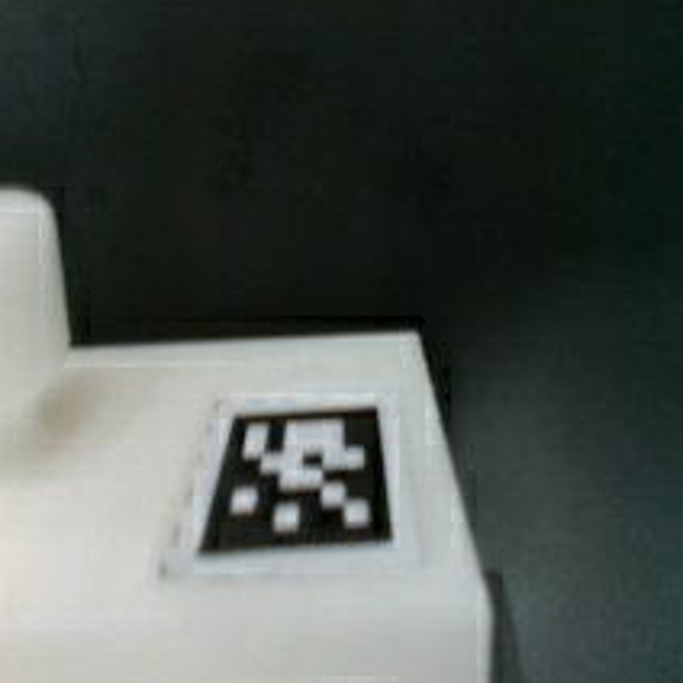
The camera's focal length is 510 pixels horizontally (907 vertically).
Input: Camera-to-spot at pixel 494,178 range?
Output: 8.9 centimetres.
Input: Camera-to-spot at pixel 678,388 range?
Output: 9.5 centimetres.
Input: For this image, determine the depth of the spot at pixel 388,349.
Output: 8.8 centimetres.
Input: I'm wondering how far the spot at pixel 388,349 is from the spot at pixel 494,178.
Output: 2.5 centimetres.
